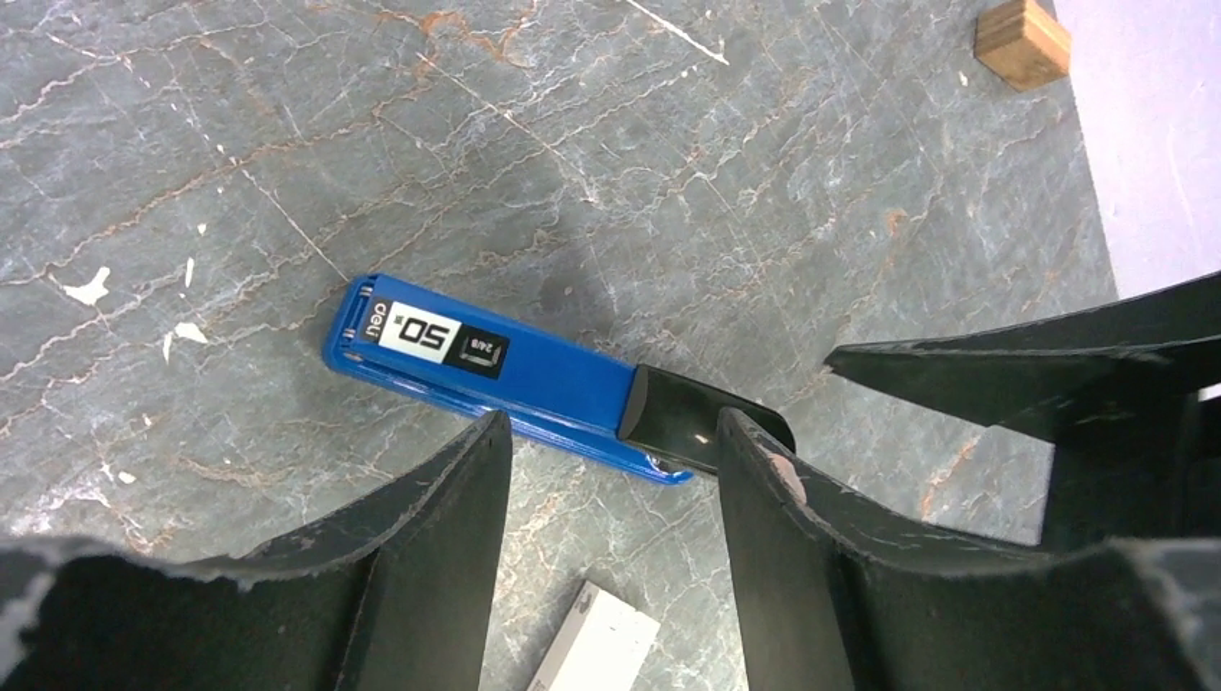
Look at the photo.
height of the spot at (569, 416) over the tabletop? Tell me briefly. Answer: Relative to the tabletop, the height of the spot at (569, 416) is 4.6 cm.
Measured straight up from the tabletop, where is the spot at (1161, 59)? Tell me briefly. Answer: Measured up from the tabletop, the spot at (1161, 59) is at 4.1 cm.
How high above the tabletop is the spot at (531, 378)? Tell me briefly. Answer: The spot at (531, 378) is 4.4 cm above the tabletop.
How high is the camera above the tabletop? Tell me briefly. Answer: The lens's height over the tabletop is 21.5 cm.
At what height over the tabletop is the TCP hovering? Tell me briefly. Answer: To bring its tips level with the tabletop, the hand must descend 8.6 cm.
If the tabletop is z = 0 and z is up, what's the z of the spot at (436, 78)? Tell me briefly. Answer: The spot at (436, 78) is 0.0 cm above the tabletop.
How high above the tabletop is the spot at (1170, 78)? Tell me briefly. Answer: Measured up from the tabletop, the spot at (1170, 78) is at 4.4 cm.
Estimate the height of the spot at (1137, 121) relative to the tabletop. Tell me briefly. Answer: Measured up from the tabletop, the spot at (1137, 121) is at 2.2 cm.
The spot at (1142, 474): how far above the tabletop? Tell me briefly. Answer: The spot at (1142, 474) is 14.6 cm above the tabletop.
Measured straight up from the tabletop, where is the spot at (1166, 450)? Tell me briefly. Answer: The spot at (1166, 450) is 15.1 cm above the tabletop.
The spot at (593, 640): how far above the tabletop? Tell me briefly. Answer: Relative to the tabletop, the height of the spot at (593, 640) is 1.5 cm.
